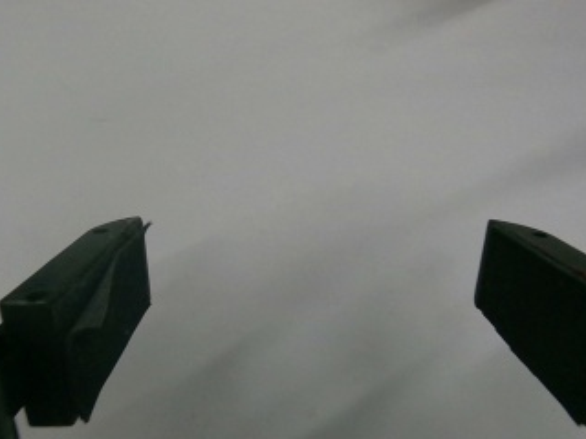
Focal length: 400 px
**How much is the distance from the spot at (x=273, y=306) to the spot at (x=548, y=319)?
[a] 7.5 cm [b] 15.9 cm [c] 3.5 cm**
a

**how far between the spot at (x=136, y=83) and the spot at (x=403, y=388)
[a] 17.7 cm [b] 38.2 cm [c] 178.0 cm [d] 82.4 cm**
a

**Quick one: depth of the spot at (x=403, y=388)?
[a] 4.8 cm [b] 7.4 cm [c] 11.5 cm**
c

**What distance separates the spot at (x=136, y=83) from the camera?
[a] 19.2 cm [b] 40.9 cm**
a

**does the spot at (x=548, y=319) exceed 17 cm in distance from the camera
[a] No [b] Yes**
a

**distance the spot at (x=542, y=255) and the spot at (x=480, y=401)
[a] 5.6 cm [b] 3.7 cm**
a

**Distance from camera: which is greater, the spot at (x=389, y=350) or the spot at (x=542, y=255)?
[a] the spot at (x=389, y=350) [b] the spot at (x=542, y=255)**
a

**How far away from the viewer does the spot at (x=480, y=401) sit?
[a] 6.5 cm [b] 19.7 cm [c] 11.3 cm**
c

